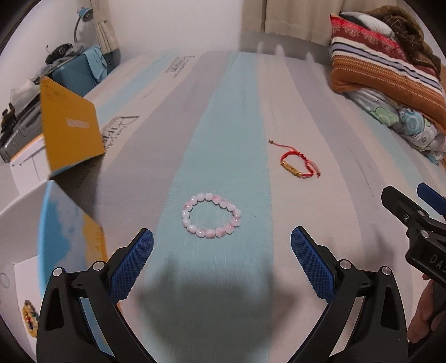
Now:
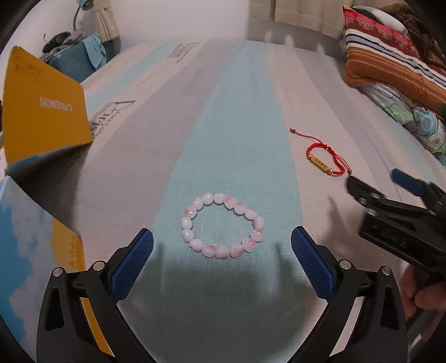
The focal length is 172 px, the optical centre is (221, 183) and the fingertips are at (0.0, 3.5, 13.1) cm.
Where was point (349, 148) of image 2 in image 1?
[322, 153]
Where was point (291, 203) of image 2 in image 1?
[264, 199]
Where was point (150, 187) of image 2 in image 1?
[157, 189]
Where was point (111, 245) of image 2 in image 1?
[128, 233]
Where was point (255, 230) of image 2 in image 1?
[234, 218]
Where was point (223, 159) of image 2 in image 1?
[213, 167]
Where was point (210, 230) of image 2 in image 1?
[202, 219]
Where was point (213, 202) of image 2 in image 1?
[204, 199]
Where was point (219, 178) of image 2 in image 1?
[210, 180]
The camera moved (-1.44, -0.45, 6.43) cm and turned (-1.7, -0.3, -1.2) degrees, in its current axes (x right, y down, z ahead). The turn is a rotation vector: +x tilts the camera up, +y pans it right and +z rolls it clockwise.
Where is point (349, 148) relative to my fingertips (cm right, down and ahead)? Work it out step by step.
In image 1: (322, 153)
Lens distortion: too large to triangulate
Depth by eye ~ 23.4 cm
Right of the camera ~ 22.2 cm
Down from the camera ~ -6.1 cm
From the fingertips = (right, down, depth) - fingertips = (22.2, -6.1, 23.4) - (0.0, 3.5, 13.1) = (22.2, -9.6, 10.3) cm
Between the fingers? no
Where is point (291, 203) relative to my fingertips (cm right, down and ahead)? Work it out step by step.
In image 1: (264, 199)
Lens distortion: too large to triangulate
Depth by eye ~ 17.0 cm
Right of the camera ~ 7.4 cm
Down from the camera ~ 2.1 cm
From the fingertips = (right, down, depth) - fingertips = (7.4, 2.1, 17.0) - (0.0, 3.5, 13.1) = (7.4, -1.4, 3.9) cm
Between the fingers? no
